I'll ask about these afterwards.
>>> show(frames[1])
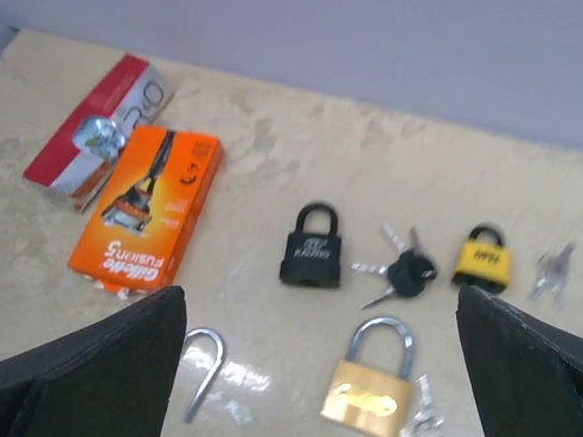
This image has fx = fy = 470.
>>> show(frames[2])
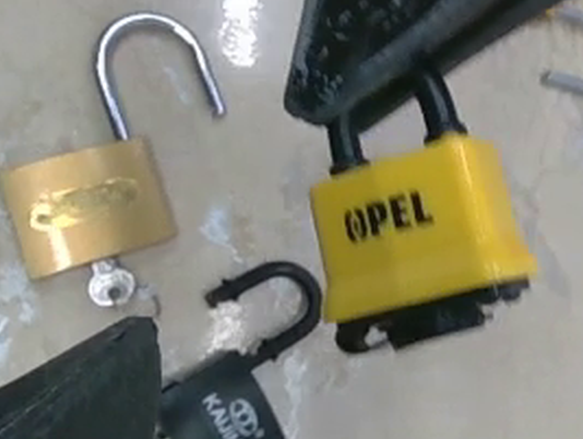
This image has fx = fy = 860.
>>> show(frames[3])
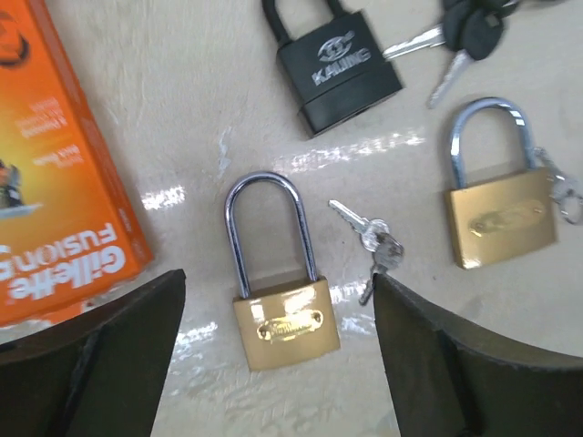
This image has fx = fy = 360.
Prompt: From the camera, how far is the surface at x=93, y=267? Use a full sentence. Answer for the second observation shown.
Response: The distance from the camera to the surface at x=93, y=267 is 40.8 cm.

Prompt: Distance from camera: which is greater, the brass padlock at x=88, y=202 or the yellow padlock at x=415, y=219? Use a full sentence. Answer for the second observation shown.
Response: In terms of distance to the camera, between the brass padlock at x=88, y=202 and the yellow padlock at x=415, y=219 the larger belongs to the brass padlock.

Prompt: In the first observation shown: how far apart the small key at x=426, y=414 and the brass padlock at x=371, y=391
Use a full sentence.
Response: The distance of the small key at x=426, y=414 from the brass padlock at x=371, y=391 is about 5.1 cm.

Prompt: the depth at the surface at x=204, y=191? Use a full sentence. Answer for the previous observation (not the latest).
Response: The z-distance from the camera to the surface at x=204, y=191 is 42.7 cm.

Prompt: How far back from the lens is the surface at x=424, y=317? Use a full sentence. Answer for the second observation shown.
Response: The range from the camera to the surface at x=424, y=317 is 18.7 cm.

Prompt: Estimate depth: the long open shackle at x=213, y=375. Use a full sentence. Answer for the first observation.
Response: From the look of it, the long open shackle at x=213, y=375 is 42.0 cm from the camera.

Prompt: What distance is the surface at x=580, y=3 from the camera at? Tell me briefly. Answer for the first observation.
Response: The depth of the surface at x=580, y=3 is 35.0 cm.

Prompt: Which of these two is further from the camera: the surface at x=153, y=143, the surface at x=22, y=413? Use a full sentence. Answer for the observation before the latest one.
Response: Of the surface at x=153, y=143 and the surface at x=22, y=413, the more distant from the viewpoint is the surface at x=153, y=143.

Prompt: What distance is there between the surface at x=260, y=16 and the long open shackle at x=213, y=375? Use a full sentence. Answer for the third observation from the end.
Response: As the crow flies, the surface at x=260, y=16 to the long open shackle at x=213, y=375 is 36.2 cm.

